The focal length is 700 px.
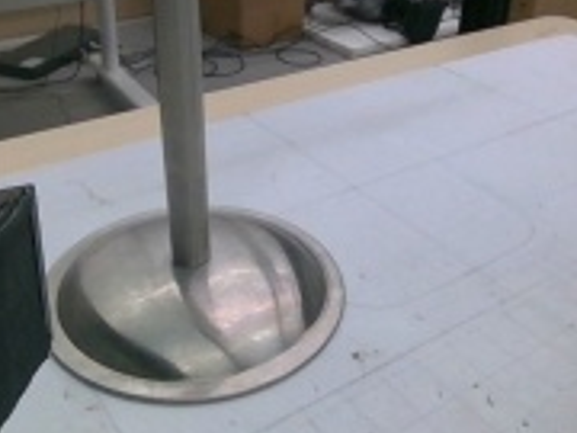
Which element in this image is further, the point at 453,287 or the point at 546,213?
the point at 546,213

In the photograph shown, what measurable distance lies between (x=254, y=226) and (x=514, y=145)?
0.702 feet

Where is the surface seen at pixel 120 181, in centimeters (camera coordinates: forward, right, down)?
(44.1, -10.7, -2.3)

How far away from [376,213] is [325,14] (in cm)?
254.2

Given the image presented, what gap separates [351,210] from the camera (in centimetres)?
41.9

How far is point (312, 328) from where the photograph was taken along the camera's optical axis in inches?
12.91

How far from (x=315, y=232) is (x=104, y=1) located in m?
1.86

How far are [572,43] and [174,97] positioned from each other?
541 millimetres

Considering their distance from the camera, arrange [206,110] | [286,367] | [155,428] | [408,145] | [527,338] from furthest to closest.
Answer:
[206,110]
[408,145]
[527,338]
[286,367]
[155,428]

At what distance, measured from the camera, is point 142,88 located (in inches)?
81.26

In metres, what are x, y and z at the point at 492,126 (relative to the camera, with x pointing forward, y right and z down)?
(0.524, 0.154, -0.068)

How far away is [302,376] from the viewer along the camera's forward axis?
30.6 cm

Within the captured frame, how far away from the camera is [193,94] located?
28.9 cm

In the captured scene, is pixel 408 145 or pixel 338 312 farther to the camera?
pixel 408 145

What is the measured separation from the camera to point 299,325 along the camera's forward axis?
0.33 metres

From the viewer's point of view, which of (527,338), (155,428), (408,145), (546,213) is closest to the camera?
(155,428)

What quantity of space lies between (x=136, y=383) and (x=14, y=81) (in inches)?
82.44

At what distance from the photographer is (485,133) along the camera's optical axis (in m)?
0.51

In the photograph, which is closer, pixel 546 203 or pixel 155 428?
pixel 155 428

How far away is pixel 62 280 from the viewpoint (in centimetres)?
34.9

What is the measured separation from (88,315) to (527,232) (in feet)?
0.81

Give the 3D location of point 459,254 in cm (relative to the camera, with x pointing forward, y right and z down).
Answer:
(38.3, 9.4, 2.1)

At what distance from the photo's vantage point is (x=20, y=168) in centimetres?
47.0
